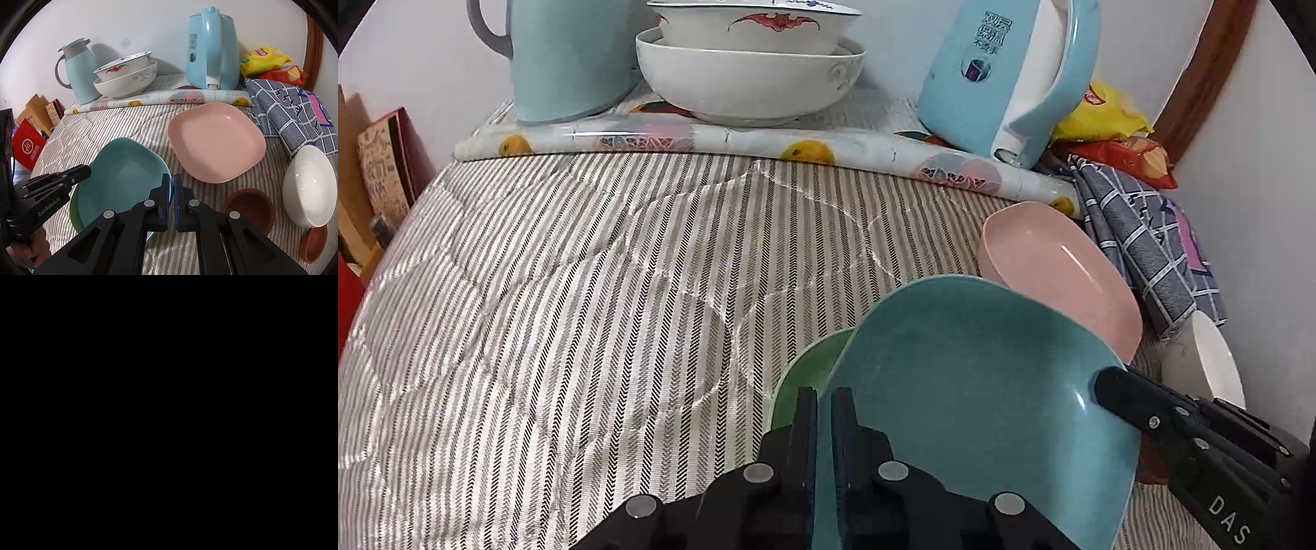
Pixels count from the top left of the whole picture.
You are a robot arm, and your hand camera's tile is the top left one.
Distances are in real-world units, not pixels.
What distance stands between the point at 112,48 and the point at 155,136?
397 mm

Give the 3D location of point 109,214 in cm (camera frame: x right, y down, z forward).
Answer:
(-3.6, 4.1, 6.2)

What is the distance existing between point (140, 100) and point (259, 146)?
267 mm

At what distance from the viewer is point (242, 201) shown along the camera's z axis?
13.1 cm

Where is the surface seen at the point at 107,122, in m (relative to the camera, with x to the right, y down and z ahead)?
(-0.164, -0.057, 0.297)

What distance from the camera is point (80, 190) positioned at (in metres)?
0.146

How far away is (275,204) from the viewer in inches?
5.13

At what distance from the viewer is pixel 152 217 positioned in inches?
2.67

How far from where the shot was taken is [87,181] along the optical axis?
157 mm

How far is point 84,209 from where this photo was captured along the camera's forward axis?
138 millimetres

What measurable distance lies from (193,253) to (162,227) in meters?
0.110

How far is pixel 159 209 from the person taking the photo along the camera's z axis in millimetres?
72

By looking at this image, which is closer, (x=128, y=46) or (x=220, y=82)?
(x=220, y=82)

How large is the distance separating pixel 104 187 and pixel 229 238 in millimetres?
170

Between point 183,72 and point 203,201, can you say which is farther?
point 183,72

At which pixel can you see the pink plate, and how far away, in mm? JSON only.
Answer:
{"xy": [216, 141], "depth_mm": 214}

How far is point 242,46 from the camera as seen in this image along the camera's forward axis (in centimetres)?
29.0

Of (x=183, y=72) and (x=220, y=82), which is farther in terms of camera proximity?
(x=183, y=72)
